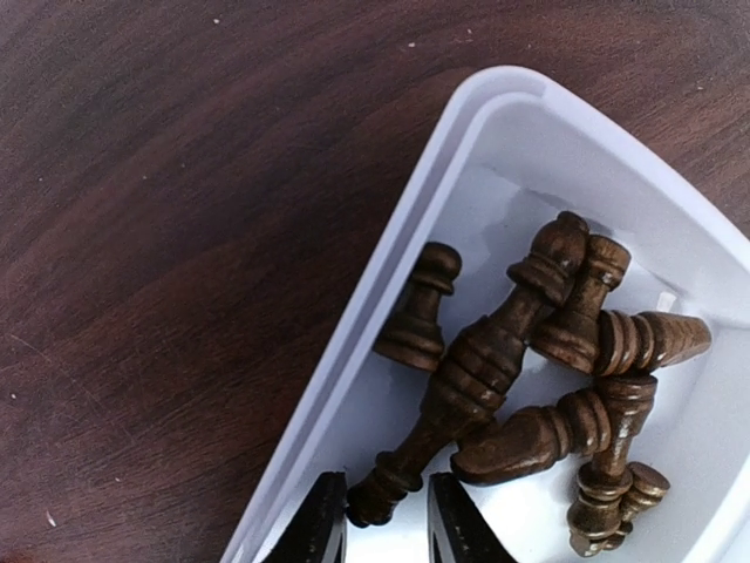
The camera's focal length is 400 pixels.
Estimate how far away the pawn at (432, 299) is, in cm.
9.0
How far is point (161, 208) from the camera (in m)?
0.10
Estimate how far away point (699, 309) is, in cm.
9.0
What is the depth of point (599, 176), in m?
0.07
